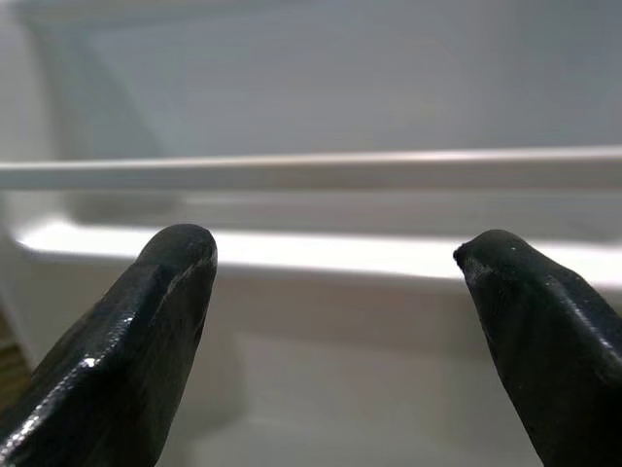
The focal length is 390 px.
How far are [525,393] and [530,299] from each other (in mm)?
19

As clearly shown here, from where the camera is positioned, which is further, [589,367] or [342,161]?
[342,161]

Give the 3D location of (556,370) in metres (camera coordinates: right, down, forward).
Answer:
(0.042, 0.023, 0.065)

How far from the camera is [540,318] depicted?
0.068 meters

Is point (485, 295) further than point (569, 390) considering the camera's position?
Yes

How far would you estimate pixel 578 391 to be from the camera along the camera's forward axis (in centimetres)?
6.1

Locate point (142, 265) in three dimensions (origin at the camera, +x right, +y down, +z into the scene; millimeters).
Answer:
(-31, 6, 72)

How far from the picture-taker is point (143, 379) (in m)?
0.061

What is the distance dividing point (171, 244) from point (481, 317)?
0.072 metres

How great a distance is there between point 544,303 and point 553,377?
0.013 meters

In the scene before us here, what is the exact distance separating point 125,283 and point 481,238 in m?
0.078

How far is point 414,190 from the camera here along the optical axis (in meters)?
0.153

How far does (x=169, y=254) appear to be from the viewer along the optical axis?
3.03 inches

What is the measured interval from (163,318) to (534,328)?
0.066 m

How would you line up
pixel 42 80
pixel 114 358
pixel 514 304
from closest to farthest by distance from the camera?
pixel 114 358, pixel 514 304, pixel 42 80

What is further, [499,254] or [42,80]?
[42,80]

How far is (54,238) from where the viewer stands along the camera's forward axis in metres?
0.222

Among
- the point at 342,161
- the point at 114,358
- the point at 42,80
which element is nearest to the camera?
the point at 114,358

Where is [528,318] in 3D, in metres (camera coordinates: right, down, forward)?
(0.040, 0.016, 0.072)

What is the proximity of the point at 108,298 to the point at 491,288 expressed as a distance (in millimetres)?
76

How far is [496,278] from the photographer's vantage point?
8.2cm

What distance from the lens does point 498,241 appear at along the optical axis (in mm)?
88

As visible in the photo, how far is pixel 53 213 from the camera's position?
24.0 cm
